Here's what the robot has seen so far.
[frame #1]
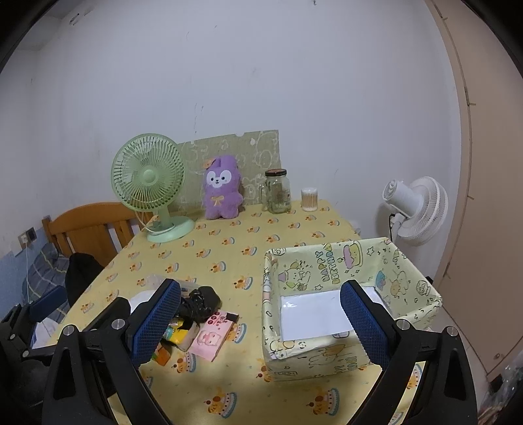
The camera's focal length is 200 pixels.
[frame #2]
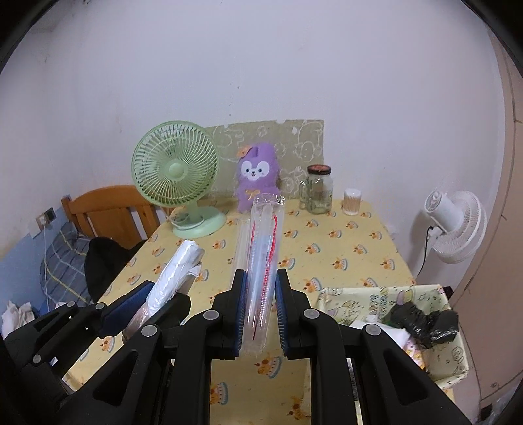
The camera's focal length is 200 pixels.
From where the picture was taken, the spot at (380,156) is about 59 centimetres away.
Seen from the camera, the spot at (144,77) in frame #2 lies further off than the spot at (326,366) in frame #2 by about 46 centimetres.
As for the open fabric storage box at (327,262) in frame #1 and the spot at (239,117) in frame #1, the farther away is the spot at (239,117) in frame #1.
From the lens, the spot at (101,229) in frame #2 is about 91 centimetres away.
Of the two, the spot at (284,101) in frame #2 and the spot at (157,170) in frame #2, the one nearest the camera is the spot at (157,170) in frame #2.
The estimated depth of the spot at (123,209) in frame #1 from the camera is 75 centimetres.
